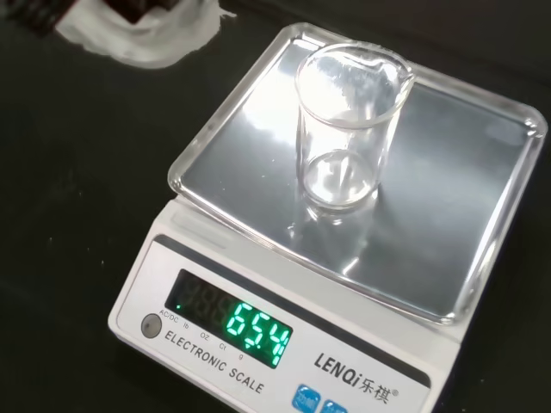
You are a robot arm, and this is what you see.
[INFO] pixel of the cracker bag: not in frame
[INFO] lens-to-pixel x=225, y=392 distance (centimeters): 30
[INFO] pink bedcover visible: no
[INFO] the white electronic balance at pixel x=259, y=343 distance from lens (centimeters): 30
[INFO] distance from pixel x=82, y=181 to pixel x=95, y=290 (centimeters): 9
